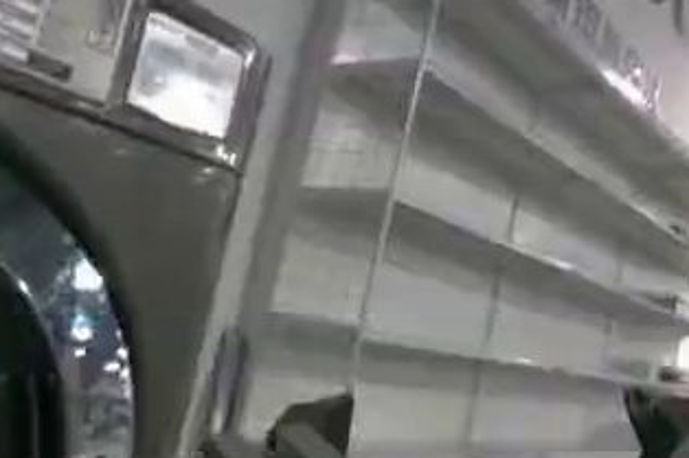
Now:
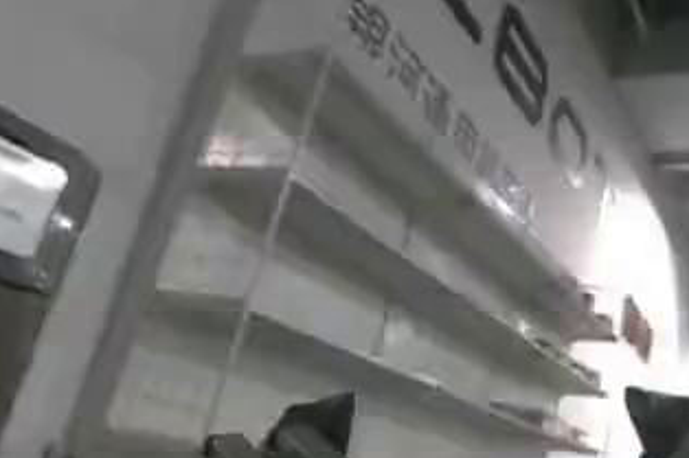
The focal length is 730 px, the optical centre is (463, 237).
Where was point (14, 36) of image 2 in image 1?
out of view
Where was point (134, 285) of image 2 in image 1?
[284, 180]
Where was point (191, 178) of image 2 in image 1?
[327, 74]
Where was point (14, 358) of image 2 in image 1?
[219, 228]
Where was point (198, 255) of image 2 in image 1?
[339, 150]
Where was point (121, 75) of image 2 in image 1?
out of view
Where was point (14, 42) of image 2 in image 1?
out of view
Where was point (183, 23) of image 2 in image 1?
out of view
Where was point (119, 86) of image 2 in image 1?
out of view
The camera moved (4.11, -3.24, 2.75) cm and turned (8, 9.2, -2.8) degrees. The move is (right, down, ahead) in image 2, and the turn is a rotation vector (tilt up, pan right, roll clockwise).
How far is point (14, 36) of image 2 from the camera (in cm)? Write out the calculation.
In image 1: out of view, so can't triangulate
Depth ≈ 151.6 cm
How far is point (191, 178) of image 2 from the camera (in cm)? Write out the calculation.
In image 1: (327, 74)
Lens distortion: small
Without the rotation = (327, 74) rotated by (-8, -9.2, 2.8) degrees = (211, 164)
Shift in x = 211 − 191 = 20 px
Pixels from centre = 211 − 463 = -252 px
Depth = (focal length × move right − pixels from centre × move ahead) / shift = (730 × 4.11 − (-252) × 2.75) / 20 = (3000.3 − (-693)) / 20 = 3693.3 / 20 = 184.7 cm
